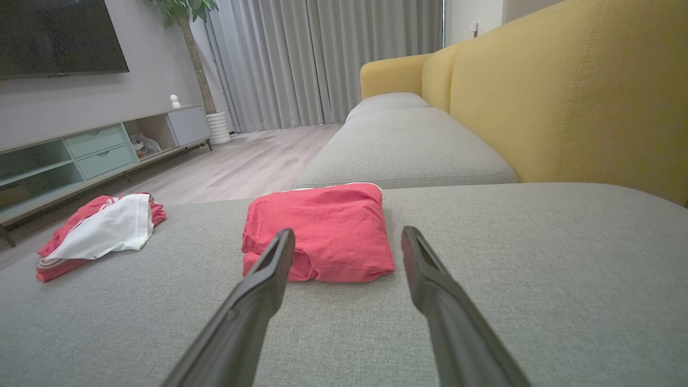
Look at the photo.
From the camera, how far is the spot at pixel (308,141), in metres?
2.778 metres
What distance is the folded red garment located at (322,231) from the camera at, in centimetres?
26.3 centimetres
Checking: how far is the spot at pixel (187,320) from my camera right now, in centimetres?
24.1 centimetres
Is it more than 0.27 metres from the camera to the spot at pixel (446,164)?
yes
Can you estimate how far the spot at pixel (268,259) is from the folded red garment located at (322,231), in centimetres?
17.1 centimetres
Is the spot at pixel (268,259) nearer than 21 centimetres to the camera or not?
yes
